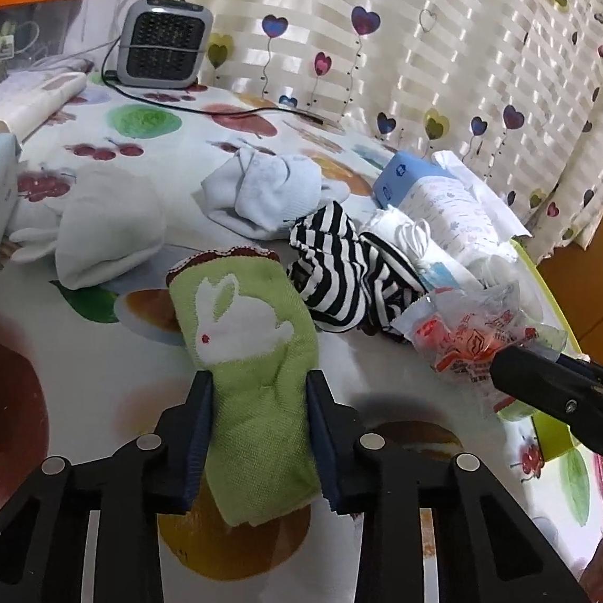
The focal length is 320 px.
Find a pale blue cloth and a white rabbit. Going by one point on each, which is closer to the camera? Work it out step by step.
Pale blue cloth: pixel (263, 191), depth ≈ 19.3 cm
White rabbit: pixel (247, 328), depth ≈ 12.1 cm
Compare the depths: 12.1 < 19.3
Closer: white rabbit
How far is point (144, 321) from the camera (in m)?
0.153
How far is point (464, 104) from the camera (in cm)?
51.7
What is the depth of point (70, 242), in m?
0.130
